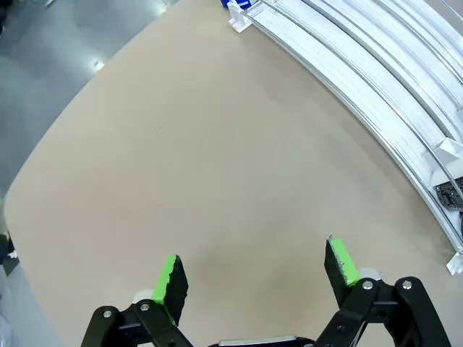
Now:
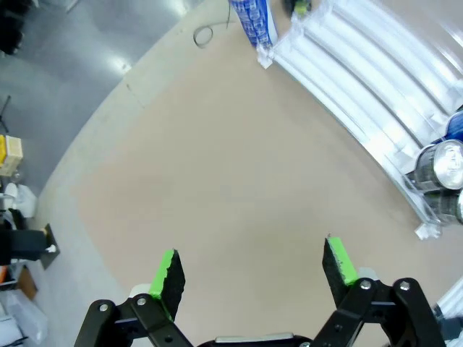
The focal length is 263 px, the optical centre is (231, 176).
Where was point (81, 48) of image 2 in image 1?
[57, 43]
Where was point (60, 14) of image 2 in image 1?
[40, 7]
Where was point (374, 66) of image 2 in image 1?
[389, 35]
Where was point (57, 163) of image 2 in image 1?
[23, 164]
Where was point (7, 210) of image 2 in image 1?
out of view
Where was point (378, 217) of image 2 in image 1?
[399, 246]
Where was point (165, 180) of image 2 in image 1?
[94, 182]
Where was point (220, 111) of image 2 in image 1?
[172, 87]
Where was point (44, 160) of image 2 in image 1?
[11, 159]
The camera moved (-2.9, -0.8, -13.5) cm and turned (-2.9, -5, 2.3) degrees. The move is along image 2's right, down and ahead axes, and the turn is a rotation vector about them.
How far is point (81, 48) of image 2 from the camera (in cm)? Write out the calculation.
Match in image 1: (57, 43)
Lens distortion: too large to triangulate
Depth by eye ≈ 186.2 cm
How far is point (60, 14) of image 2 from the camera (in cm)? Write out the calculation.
Match in image 1: (40, 7)
Lens distortion: too large to triangulate
Depth by eye ≈ 211.1 cm
